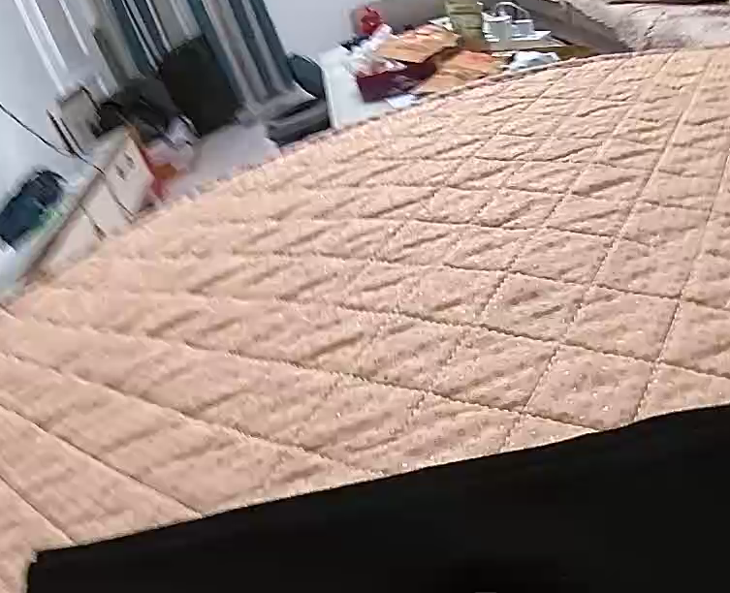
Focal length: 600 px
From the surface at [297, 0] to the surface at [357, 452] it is 160.3 in.
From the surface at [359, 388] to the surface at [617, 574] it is 3.8 in.
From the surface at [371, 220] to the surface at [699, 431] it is 6.8 in.
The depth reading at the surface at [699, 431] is 5.1 in.
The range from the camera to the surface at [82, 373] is 10.2 in.
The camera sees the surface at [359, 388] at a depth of 7.2 in.
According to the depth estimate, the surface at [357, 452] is 6.4 in from the camera.
